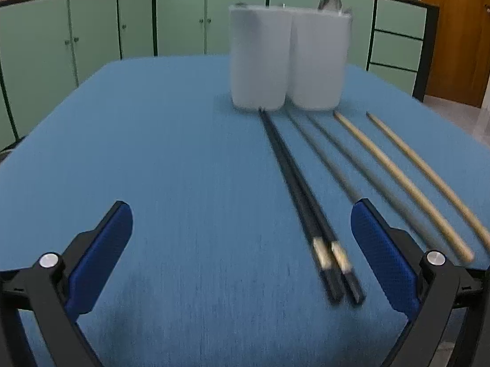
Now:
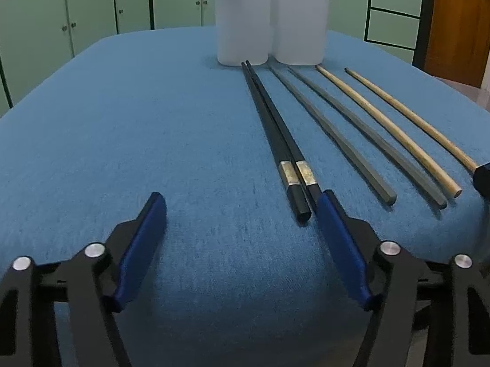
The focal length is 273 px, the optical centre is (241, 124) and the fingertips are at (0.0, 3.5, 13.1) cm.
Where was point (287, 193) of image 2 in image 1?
[320, 274]
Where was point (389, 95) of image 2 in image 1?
[407, 146]
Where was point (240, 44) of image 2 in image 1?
[256, 88]
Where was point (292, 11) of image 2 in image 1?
[310, 54]
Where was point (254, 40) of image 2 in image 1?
[271, 83]
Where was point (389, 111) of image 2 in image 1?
[408, 168]
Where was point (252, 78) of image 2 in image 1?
[274, 132]
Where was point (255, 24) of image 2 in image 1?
[273, 67]
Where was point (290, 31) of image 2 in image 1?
[309, 75]
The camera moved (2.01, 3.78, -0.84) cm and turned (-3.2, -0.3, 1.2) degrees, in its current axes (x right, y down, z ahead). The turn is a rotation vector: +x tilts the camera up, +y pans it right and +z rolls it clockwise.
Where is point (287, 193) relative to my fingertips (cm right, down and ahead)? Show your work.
Match in image 1: (320, 274)
Lens distortion: too large to triangulate
Depth by eye ≈ 14.1 cm
Right of the camera = (x - centre x) * depth / focal length = (287 - 241) * 14.1 / 273 = 2.4 cm
Down from the camera = (y - centre y) * depth / focal length = (193 - 124) * 14.1 / 273 = 3.6 cm
Offset = (right, down, depth) - fingertips = (2.4, 3.6, 14.1) - (0.0, 3.5, 13.1) = (2.4, 0.1, 1.0) cm
Between the fingers? maybe
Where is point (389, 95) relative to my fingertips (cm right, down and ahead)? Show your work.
Match in image 1: (407, 146)
Lens distortion: too large to triangulate
Depth by eye ≈ 26.6 cm
Right of the camera ≈ 16.2 cm
Down from the camera ≈ -3.2 cm
Offset = (right, down, depth) - fingertips = (16.2, -3.2, 26.6) - (0.0, 3.5, 13.1) = (16.2, -6.7, 13.5) cm
Between the fingers? no
